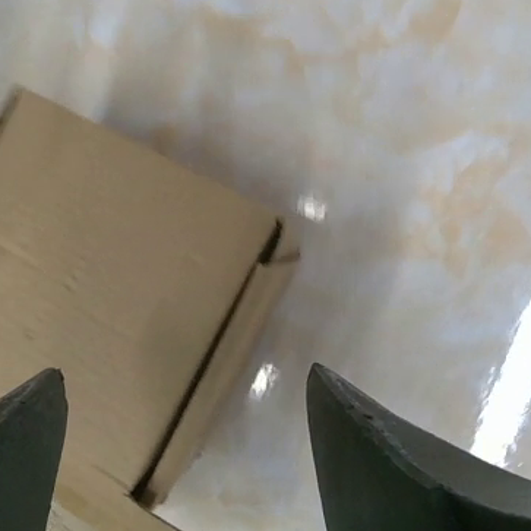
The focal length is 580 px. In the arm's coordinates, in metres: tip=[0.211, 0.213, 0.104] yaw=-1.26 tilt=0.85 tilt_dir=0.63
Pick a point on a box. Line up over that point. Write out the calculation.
Box: pixel (89, 259)
Where the gripper would land: (224, 358)
Gap right in the picture ~ -0.046 m
Gap up in the picture ~ 0.030 m
Picture right, in the arm's axes = (cos(yaw), sin(yaw)) = (cos(-1.26), sin(-1.26)) = (0.306, -0.952)
Picture up, in the arm's axes = (-sin(yaw), cos(yaw)) = (0.952, 0.306)
Move = gap right * picture right + gap up * picture up = -0.046 * (0.306, -0.952) + 0.030 * (0.952, 0.306) = (0.014, 0.053) m
Goal = tip + move = (0.211, 0.213) + (0.014, 0.053) = (0.225, 0.266) m
Length of the move = sqrt(0.014**2 + 0.053**2) = 0.055 m
Already lined up (within 0.02 m)? 0.055 >= 0.02, so no
